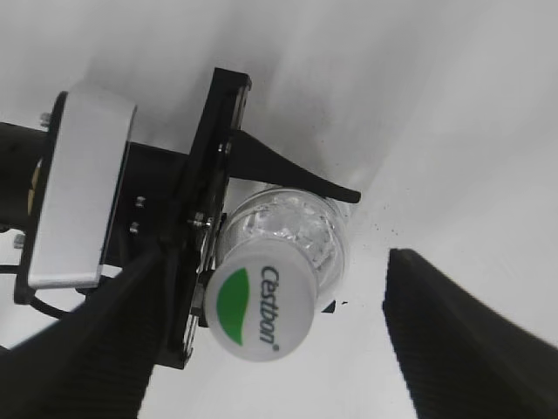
For the cap at (x=260, y=306) and the bottle at (x=292, y=231), whose distance to the camera is larger?
=> bottle
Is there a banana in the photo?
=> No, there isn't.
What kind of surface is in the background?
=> A plain, pale grey-white surface.
Estimate the true distance between point (x=428, y=201) and the cap at (x=260, y=306). (in inches) No need to be exact.
=> 7
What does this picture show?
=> A clear plastic bottle with a white and green cap is seen from above beside black gripper parts, against a plain pale surface.
